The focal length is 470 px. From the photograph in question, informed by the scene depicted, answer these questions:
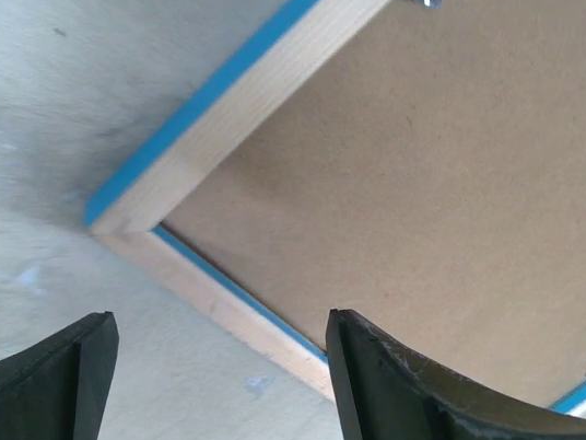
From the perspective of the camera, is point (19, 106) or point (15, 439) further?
point (19, 106)

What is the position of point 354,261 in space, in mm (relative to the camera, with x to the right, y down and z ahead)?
(27, 19, 214)

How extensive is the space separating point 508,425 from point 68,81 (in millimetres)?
139

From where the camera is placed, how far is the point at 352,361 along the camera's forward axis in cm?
12.7

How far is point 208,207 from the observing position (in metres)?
0.175

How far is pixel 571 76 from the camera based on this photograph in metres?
0.204

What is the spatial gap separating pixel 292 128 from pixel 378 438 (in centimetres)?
10.7

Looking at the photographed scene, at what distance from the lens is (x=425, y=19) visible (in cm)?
17.0

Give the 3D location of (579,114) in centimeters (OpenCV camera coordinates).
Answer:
(12.3, -4.5, 21.7)

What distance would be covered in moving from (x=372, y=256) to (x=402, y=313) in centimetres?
4.6

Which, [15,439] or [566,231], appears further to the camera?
[566,231]

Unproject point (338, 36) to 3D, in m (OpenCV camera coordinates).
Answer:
(0.015, -0.061, 0.161)

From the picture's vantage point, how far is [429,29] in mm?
172

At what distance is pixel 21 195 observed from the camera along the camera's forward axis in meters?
0.147

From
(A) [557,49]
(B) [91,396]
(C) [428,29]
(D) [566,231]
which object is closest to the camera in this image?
(B) [91,396]

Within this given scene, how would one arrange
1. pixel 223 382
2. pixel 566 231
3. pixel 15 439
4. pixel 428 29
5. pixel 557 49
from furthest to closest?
pixel 566 231 → pixel 223 382 → pixel 557 49 → pixel 428 29 → pixel 15 439

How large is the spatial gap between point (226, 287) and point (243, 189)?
0.045m

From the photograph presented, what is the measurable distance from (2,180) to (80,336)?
67 millimetres

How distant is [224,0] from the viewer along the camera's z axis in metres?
0.143

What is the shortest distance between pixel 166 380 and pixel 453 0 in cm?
19.2

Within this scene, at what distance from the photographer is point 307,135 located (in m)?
0.175

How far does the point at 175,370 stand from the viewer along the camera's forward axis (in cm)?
21.0

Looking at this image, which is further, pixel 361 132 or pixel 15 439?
pixel 361 132
